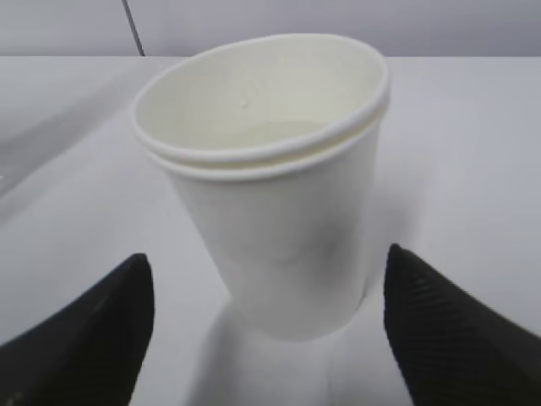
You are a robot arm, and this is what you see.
What lateral and vertical jog brings the TCP onto the line toward the cup? Answer in a sentence.
Answer: It needs 0.1 centimeters to the right and 2.2 centimeters up.
